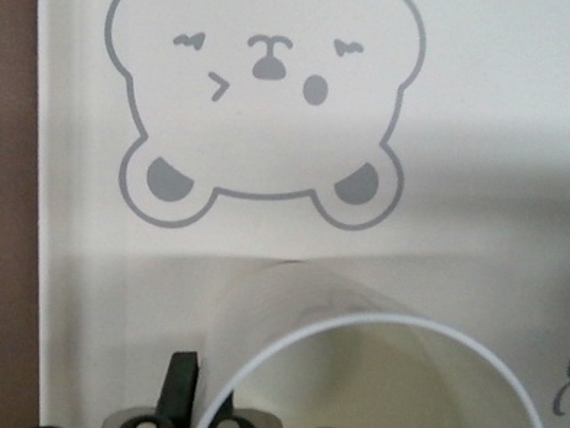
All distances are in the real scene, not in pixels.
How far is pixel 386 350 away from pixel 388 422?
0.074 ft

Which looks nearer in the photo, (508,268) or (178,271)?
(178,271)

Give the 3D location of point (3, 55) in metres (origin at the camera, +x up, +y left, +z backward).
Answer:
(0.050, 0.088, -0.166)

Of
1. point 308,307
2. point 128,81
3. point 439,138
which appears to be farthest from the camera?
point 439,138

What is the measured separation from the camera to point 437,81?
7.44 inches

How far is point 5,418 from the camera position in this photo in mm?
181

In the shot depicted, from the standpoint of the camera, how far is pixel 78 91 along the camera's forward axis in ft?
0.553

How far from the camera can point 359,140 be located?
18.7cm

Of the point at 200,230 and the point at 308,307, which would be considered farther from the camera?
the point at 200,230

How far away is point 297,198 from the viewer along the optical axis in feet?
0.610

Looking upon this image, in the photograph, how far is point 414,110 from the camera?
189 mm

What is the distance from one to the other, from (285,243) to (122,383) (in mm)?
71

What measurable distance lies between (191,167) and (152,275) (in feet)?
0.123

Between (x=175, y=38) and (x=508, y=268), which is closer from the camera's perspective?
(x=175, y=38)

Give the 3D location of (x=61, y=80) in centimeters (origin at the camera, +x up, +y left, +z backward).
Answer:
(4.1, 6.9, -16.6)

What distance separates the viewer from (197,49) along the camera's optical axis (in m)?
0.174

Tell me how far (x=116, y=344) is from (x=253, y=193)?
0.067 metres

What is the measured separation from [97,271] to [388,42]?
0.394ft

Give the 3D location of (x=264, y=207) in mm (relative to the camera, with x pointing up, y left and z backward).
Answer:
(2, 7, -184)

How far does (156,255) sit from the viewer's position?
18.0 cm

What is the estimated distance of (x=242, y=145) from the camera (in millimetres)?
180

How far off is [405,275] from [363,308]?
7.4cm

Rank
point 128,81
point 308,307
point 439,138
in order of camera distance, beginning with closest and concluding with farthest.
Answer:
point 308,307 → point 128,81 → point 439,138
